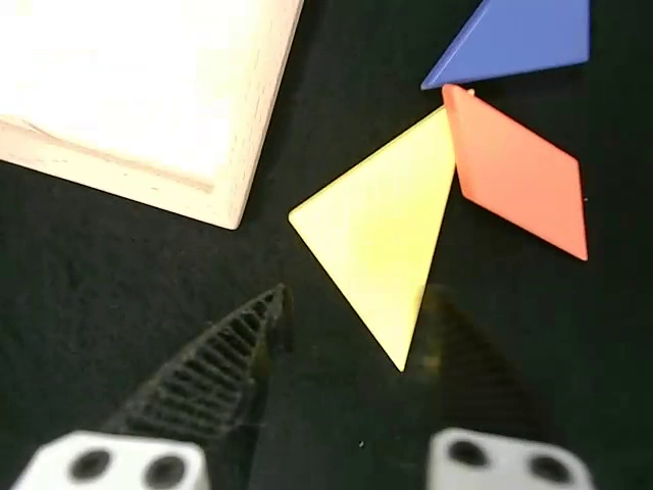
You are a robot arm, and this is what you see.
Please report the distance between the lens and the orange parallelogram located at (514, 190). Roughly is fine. 149 millimeters
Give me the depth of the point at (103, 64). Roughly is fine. 145 millimeters
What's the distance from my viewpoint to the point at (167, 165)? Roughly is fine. 153 millimeters
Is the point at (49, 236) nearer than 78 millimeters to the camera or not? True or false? false
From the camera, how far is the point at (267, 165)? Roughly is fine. 155 millimeters
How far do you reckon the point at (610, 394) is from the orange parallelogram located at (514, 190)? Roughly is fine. 97 millimeters
